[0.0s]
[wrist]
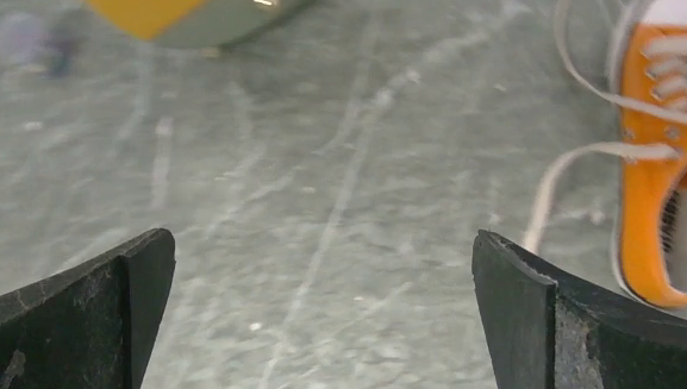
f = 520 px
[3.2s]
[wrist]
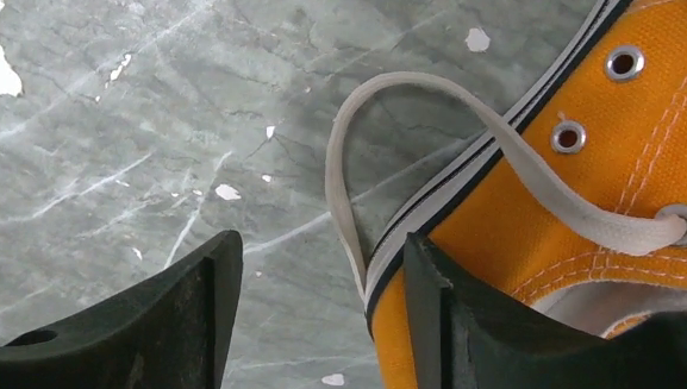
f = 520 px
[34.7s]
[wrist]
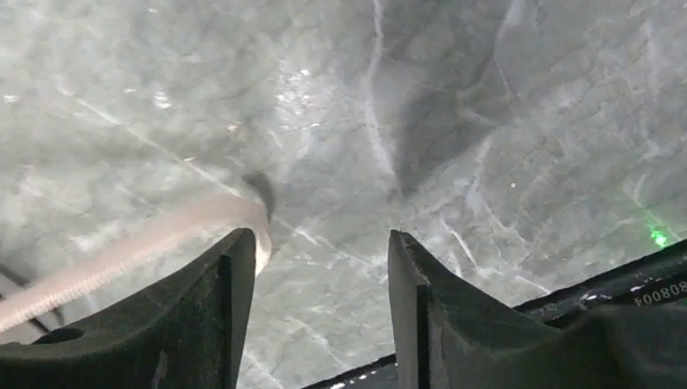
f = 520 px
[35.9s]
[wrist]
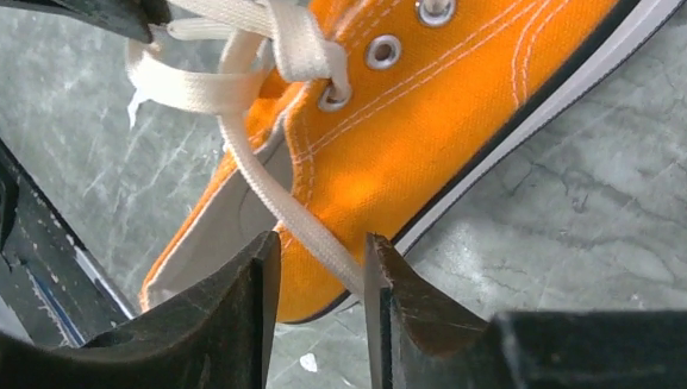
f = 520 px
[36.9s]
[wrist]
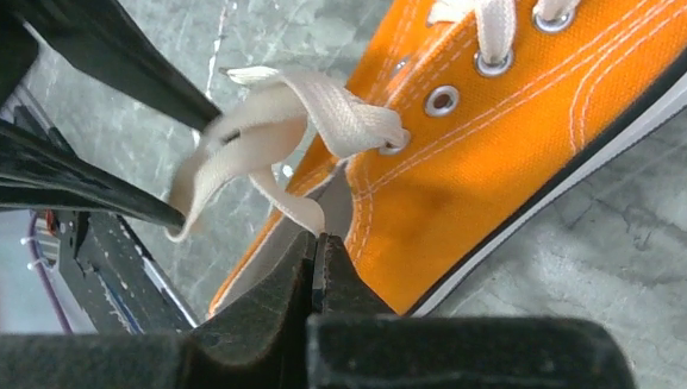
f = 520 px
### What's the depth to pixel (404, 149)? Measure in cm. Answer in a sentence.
I'd say 14.4 cm.

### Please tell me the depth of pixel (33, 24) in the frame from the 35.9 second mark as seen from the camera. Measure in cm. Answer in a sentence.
I'd say 37.2 cm.

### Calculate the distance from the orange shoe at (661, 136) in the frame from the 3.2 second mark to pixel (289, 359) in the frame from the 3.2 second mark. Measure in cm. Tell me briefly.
Close to 17.1 cm.

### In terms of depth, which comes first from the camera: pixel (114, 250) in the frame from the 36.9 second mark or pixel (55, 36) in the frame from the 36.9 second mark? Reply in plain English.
Going with pixel (55, 36) in the frame from the 36.9 second mark.

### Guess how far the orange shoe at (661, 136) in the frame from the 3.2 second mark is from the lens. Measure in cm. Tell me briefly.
About 11.0 cm.

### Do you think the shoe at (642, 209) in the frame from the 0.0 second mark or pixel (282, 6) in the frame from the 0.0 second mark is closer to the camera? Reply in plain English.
Going with the shoe at (642, 209) in the frame from the 0.0 second mark.

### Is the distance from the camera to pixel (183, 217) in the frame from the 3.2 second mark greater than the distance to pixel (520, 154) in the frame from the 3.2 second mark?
yes

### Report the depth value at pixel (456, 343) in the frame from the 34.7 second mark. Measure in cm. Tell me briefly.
6.9 cm, roughly.

